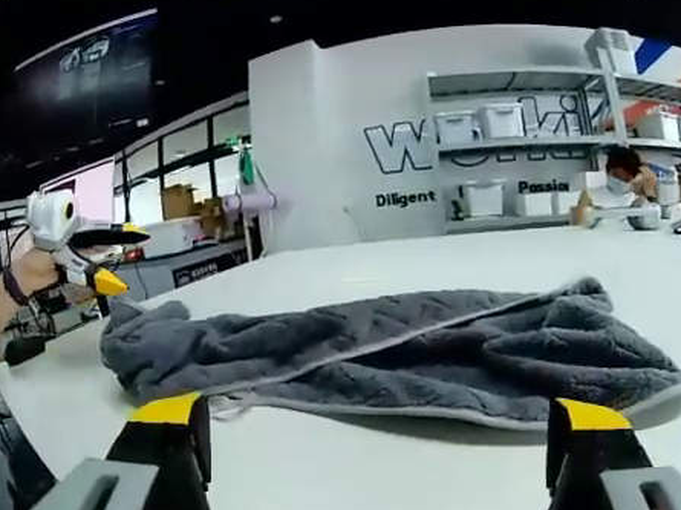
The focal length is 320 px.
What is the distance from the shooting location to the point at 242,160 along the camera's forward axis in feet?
8.42

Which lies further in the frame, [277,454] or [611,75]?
[611,75]

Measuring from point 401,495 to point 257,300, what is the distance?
49.5 cm

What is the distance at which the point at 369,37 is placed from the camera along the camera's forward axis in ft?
8.52

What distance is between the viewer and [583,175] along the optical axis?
183.0 centimetres

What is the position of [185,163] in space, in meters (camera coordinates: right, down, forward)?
(-2.134, -1.223, 3.934)

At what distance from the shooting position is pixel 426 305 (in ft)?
0.90

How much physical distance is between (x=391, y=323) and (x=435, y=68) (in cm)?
293.8

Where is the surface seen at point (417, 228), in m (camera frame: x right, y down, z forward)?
(0.676, -0.230, 2.810)

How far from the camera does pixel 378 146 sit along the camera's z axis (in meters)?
2.77

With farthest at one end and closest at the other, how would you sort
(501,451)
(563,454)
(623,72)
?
(623,72) > (501,451) > (563,454)

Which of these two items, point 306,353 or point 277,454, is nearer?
point 277,454

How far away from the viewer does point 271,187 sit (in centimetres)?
290.0

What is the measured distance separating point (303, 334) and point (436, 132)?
2208mm

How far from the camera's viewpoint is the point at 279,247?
9.780 ft

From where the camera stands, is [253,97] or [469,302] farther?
[253,97]

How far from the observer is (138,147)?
4.20m

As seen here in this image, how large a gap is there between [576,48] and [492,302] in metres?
3.34

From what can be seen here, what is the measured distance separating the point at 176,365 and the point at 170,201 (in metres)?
2.97

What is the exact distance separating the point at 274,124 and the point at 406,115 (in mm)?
1205

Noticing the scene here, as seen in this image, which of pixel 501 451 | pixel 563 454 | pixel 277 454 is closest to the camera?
pixel 563 454

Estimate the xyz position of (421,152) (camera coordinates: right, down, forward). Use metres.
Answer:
(0.697, -0.902, 2.672)

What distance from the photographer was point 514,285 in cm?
43.8
